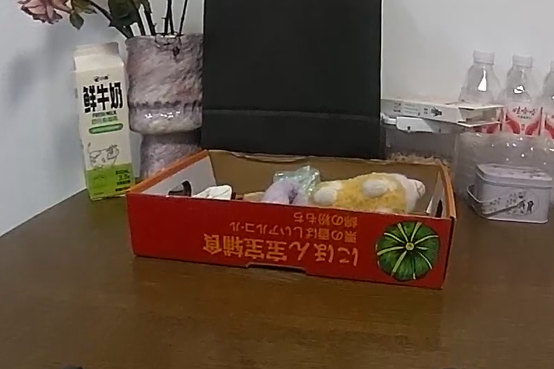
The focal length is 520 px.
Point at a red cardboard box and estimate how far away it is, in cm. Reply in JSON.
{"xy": [392, 248], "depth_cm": 46.9}
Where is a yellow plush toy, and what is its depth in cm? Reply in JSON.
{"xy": [375, 191], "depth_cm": 49.2}
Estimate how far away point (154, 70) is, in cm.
71.4
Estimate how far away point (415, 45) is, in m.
0.733
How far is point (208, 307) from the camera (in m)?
0.450
